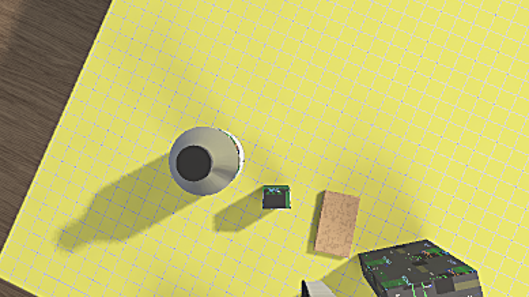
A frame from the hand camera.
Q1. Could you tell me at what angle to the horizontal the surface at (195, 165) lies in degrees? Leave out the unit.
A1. 0

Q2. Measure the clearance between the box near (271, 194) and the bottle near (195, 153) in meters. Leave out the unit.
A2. 0.031

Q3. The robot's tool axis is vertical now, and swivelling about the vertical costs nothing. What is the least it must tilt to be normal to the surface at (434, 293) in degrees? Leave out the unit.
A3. 0

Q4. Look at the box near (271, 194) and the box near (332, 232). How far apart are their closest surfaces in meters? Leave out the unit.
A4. 0.037

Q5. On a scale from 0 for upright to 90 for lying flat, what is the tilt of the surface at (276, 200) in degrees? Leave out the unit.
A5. 89

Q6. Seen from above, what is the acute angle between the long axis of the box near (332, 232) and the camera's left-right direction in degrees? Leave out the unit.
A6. 79

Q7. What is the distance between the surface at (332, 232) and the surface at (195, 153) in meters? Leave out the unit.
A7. 0.237

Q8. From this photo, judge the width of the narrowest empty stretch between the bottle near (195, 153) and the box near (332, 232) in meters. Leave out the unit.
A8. 0.098

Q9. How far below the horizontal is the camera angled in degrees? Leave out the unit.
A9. 89

